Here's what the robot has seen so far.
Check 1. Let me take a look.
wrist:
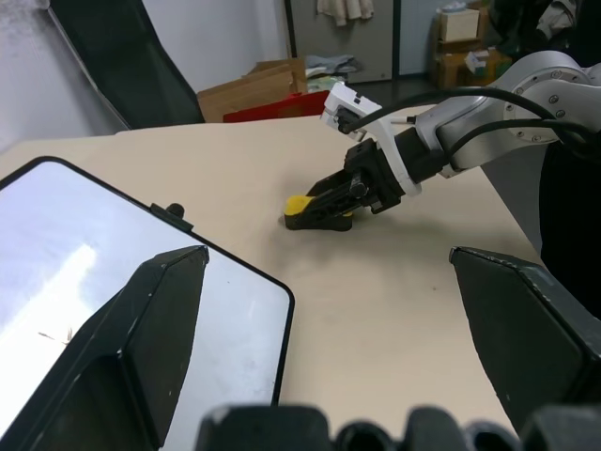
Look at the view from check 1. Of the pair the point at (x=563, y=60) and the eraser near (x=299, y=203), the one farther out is the eraser near (x=299, y=203).
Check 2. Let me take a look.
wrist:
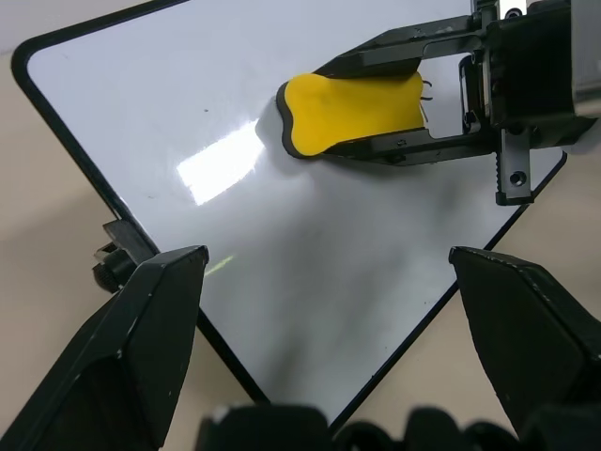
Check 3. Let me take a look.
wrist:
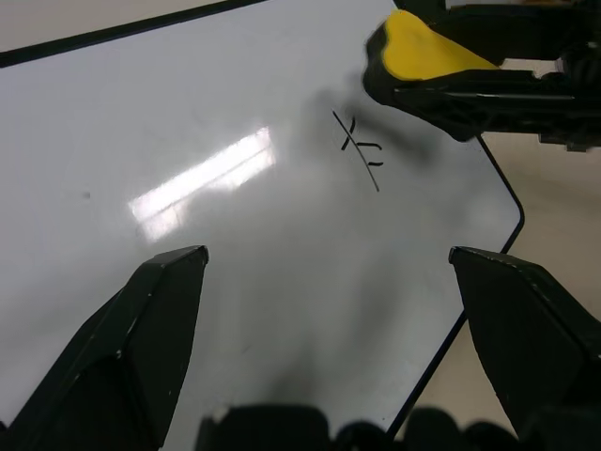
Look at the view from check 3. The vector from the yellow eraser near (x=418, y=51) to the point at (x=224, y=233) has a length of 104 millimetres.
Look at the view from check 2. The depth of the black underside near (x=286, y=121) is 158 millimetres.
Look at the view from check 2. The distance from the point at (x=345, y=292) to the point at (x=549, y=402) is 101 millimetres.
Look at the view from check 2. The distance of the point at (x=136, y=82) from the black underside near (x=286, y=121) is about 59 millimetres.
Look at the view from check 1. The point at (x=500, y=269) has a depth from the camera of 81 millimetres.
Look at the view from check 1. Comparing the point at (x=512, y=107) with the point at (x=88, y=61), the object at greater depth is the point at (x=88, y=61).
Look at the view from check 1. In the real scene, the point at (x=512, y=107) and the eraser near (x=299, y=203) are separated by 198 millimetres, point to point.
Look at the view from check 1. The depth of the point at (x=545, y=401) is 66 millimetres.
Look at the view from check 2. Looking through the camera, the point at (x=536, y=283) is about 72 millimetres away.
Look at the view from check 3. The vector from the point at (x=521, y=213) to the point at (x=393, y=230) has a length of 105 millimetres.
